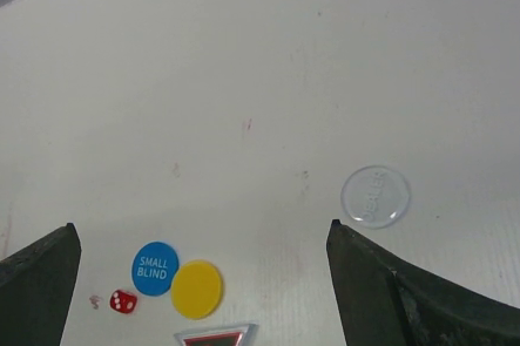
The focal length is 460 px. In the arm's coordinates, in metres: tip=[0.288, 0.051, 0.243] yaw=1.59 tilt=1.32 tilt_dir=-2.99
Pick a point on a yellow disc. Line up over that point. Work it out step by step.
Yellow disc: pixel (198, 283)
Where the gripper would land: (360, 314)
Offset right in the picture ≈ -0.133 m
Offset up in the picture ≈ 0.036 m
Picture right, in the arm's axes = (cos(yaw), sin(yaw)) = (cos(1.59), sin(1.59)) = (-0.019, 1.000)
Picture up, in the arm's axes = (-sin(yaw), cos(yaw)) = (-1.000, -0.019)
Move = offset right × picture right + offset up × picture up = -0.133 × (-0.019, 1.000) + 0.036 × (-1.000, -0.019) = (-0.033, -0.134) m
New position = tip + move = (0.288, 0.051) + (-0.033, -0.134) = (0.255, -0.083) m
Length of the move = √((-0.033)² + (-0.134)²) = 0.138 m
Lined up before the move (within 0.02 m)? 0.138 ≥ 0.02, so no
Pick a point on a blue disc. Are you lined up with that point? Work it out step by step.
Blue disc: pixel (156, 260)
Where the gripper would land: (360, 314)
Offset right in the picture ≈ -0.178 m
Offset up in the picture ≈ 0.060 m
Picture right, in the arm's axes = (cos(yaw), sin(yaw)) = (cos(1.59), sin(1.59)) = (-0.019, 1.000)
Picture up, in the arm's axes = (-sin(yaw), cos(yaw)) = (-1.000, -0.019)
Move = offset right × picture right + offset up × picture up = -0.178 × (-0.019, 1.000) + 0.060 × (-1.000, -0.019) = (-0.057, -0.179) m
New position = tip + move = (0.288, 0.051) + (-0.057, -0.179) = (0.231, -0.128) m
Length of the move = √((-0.057)² + (-0.179)²) = 0.188 m
Lined up (within 0.02 m)? 0.188 ≥ 0.02, so no
